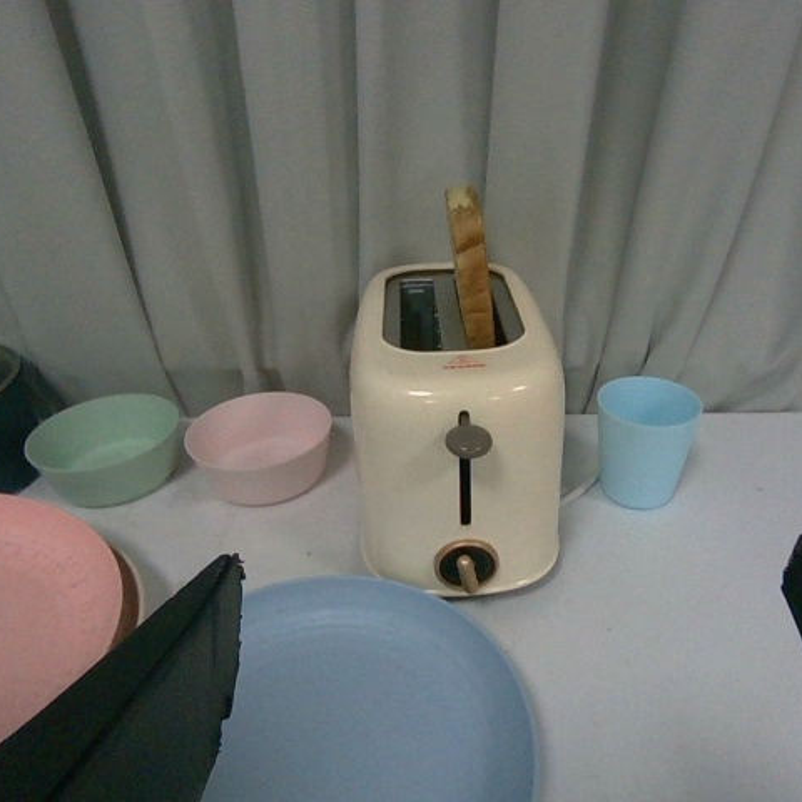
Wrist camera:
width of the blue cup located at (650, 477): 6.3 cm
shallower of the blue cup located at (650, 477) and the blue plate located at (375, 694): the blue plate
the blue cup located at (650, 477) measured length: 10.1 cm
